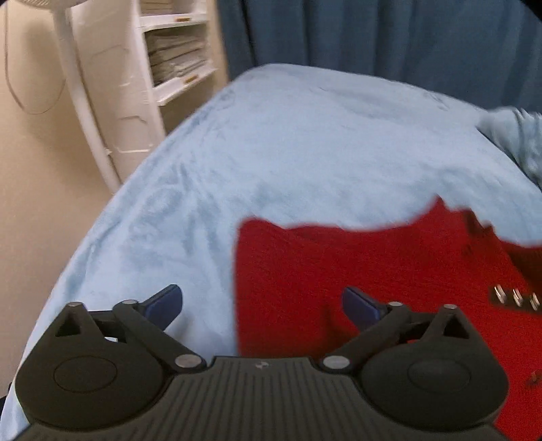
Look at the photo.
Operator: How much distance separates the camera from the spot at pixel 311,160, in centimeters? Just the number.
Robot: 37.1
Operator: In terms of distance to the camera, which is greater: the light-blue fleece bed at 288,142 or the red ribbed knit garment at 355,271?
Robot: light-blue fleece bed
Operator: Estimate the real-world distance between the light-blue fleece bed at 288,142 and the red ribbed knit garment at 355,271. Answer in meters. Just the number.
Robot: 0.285
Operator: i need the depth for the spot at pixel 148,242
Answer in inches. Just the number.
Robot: 10.1
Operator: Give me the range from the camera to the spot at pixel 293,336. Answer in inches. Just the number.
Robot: 6.0
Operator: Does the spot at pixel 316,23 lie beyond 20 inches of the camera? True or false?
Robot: true
